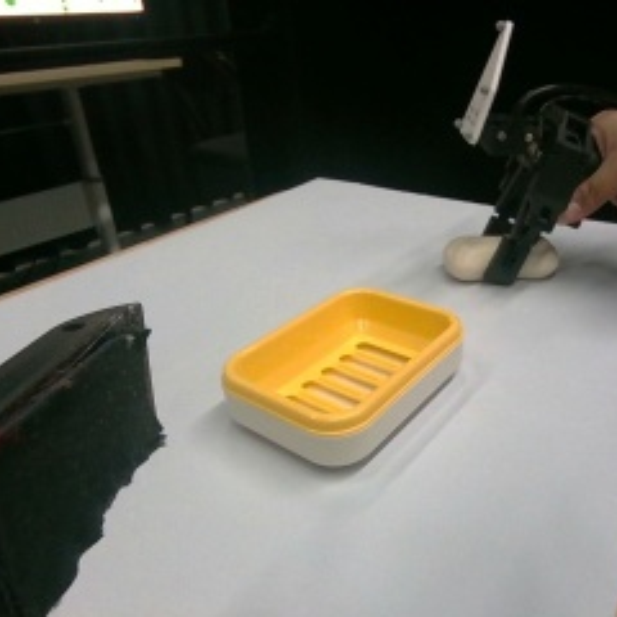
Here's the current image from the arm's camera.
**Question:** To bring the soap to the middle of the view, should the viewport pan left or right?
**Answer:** right

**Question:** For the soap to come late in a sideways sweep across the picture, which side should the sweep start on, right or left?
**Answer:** left

